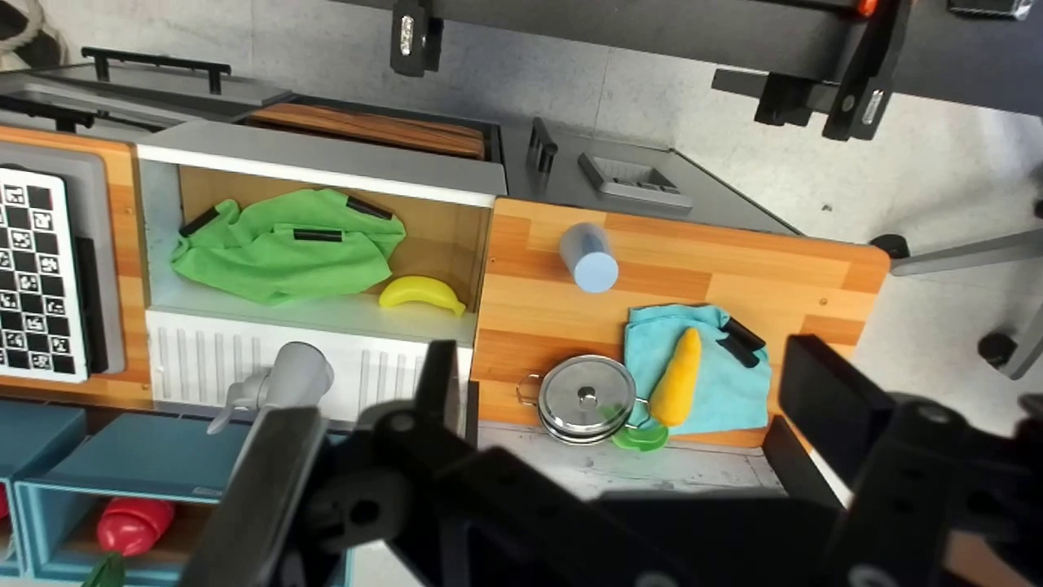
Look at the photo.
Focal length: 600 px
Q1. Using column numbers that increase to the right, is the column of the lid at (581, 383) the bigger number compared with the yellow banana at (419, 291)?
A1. Yes

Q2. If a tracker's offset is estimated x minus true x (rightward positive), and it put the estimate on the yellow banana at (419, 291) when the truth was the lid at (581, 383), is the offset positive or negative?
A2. Negative

